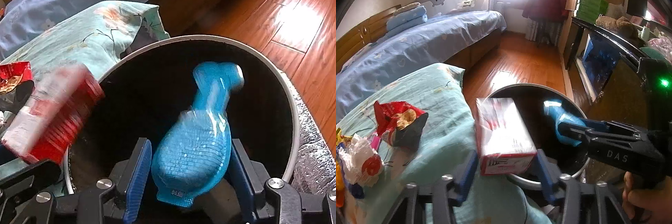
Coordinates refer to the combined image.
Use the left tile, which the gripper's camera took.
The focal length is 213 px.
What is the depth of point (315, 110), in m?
0.58
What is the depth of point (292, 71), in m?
0.70
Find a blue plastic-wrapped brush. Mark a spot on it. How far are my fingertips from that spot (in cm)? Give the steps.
Where the fingertips would meet: pixel (187, 147), depth ≈ 12.9 cm
Blue plastic-wrapped brush: pixel (199, 142), depth ≈ 10.9 cm
Forward = object depth - fingertip depth = 10.9 - 12.9 = -2.0 cm
Right of the fingertips ≈ 0.6 cm
Down from the fingertips ≈ -0.9 cm
Total distance = √(forward² + right² + down²) = √((-2.0)² + 0.6² + (-0.9)²) = 2.3 cm
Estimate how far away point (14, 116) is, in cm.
20.7
